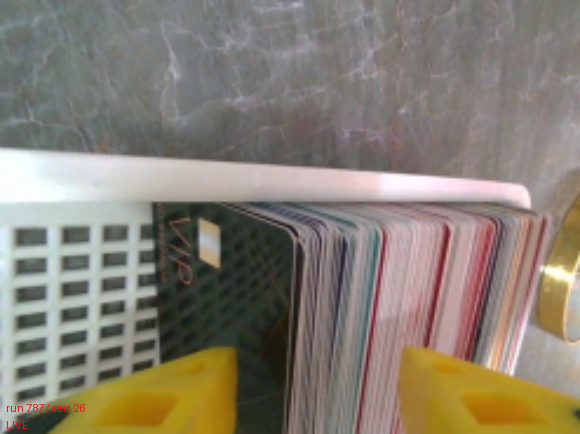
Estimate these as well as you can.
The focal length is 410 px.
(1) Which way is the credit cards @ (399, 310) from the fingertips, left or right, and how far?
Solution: The off-center distance of the credit cards @ (399, 310) from the gripper centerline is 2.1 centimeters to the right.
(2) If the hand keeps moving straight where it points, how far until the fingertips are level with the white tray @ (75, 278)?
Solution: In the pointing direction, the distance still to close between the jaws and the white tray @ (75, 278) is 2.0 centimeters.
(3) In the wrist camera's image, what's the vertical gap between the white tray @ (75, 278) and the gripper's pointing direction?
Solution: In the eye-in-hand camera, the up/down gap between the gripper's aim and the white tray @ (75, 278) is 1.0 centimeters up.
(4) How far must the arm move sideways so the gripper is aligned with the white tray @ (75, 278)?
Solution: Lining my fingers up with the white tray @ (75, 278) takes a sideways move of 6.5 centimeters to the left.
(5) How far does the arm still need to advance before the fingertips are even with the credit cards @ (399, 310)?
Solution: The approach-axis offset between the TCP and the credit cards @ (399, 310) is 1.7 centimeters.
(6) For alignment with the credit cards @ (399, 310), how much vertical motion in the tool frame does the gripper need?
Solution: To line the gripper up with the credit cards @ (399, 310) in its own frame, it must move 0.2 centimeters up.
